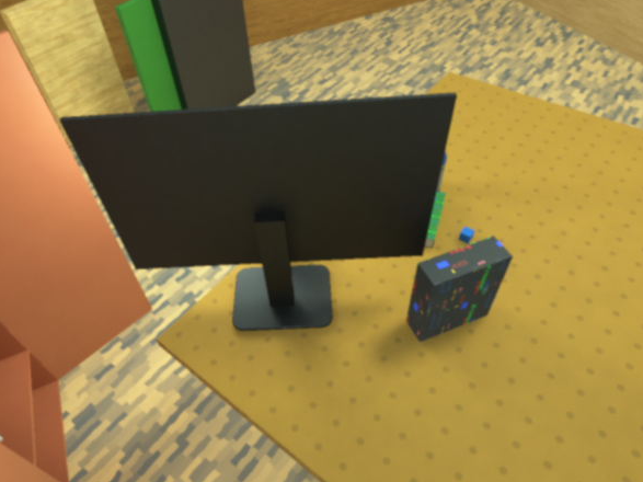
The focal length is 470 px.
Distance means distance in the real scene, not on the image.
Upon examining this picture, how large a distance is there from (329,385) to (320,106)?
0.54m

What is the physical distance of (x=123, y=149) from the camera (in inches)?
29.31

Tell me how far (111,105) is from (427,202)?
7.383 ft

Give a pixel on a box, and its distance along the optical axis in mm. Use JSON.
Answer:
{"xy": [456, 287], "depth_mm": 884}

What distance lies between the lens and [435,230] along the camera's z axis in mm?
1160

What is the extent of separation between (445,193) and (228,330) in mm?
649

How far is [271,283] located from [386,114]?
0.43 m

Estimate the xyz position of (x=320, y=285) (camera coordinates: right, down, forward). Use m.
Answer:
(-0.003, 0.101, 1.084)

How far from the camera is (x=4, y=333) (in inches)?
52.85

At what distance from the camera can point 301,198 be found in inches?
33.25

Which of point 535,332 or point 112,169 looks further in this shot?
point 535,332

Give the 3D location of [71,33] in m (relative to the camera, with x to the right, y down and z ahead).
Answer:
(-1.191, -0.991, 2.203)

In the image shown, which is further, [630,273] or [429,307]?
[630,273]

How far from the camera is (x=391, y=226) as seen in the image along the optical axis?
0.91 meters

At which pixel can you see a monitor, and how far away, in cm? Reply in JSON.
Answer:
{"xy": [274, 184], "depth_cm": 81.6}

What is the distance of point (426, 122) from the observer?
737 millimetres

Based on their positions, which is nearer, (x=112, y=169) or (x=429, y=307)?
(x=112, y=169)

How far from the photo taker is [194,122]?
2.343 feet

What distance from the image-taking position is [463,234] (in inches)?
45.63
